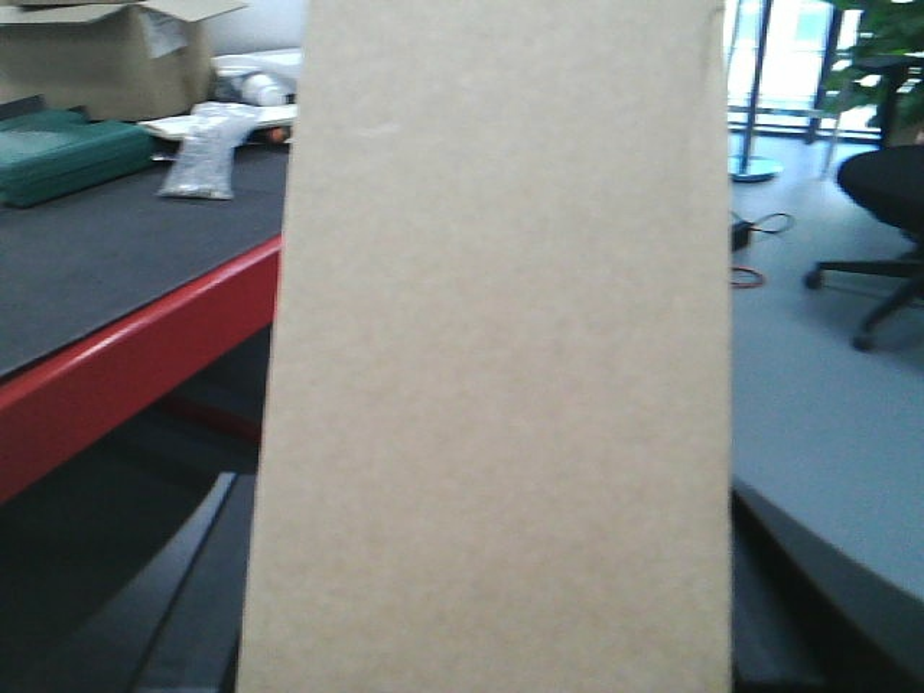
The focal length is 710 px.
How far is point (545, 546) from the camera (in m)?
0.08
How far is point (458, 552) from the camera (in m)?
0.08
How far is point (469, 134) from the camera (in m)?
0.08
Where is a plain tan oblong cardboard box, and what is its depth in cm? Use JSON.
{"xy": [490, 363], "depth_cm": 7.9}
